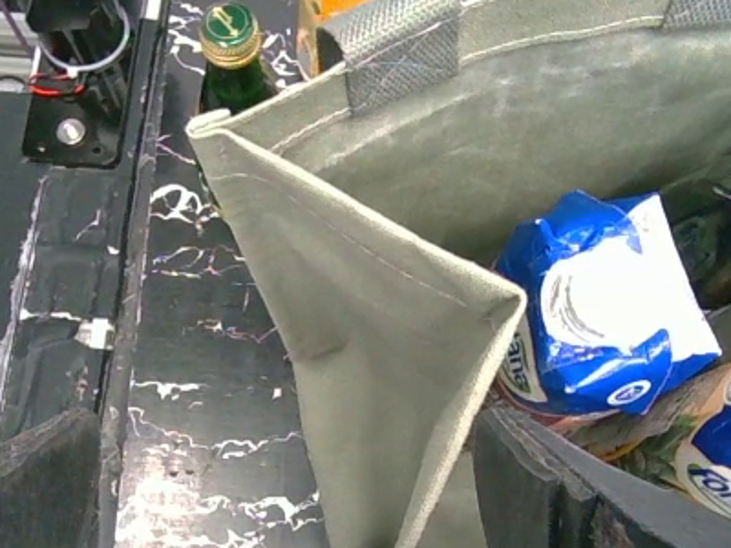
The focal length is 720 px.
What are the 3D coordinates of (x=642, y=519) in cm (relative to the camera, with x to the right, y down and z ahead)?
(3.2, 2.9, 8.3)

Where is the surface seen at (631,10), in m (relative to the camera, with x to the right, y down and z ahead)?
(0.084, -0.083, 0.239)

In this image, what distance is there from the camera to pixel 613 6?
237mm

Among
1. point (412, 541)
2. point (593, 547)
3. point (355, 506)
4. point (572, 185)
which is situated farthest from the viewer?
point (355, 506)

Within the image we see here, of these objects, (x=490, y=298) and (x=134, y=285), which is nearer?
(x=490, y=298)

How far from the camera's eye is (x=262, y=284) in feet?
1.05

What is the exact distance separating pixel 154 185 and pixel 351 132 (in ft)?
0.99

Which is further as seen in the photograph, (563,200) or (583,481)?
(563,200)

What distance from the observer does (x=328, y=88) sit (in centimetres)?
22.1

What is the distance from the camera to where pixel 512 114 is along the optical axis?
0.28 m

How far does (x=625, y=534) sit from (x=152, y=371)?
1.394 feet

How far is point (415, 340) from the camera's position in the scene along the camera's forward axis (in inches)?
10.84

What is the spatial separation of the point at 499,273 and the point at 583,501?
0.22 metres

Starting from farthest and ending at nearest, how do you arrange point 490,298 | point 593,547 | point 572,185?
point 572,185 → point 490,298 → point 593,547

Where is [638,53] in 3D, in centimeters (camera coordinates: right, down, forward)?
(9.4, -7.5, 25.9)

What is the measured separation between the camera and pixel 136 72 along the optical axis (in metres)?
0.54

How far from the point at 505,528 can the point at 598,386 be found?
0.14 metres

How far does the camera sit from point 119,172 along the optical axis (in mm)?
514

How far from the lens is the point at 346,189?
0.894 ft

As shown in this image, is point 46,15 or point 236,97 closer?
point 236,97

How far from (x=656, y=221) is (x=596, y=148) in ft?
0.18

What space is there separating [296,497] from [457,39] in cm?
31.2

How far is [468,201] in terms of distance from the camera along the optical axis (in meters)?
0.33
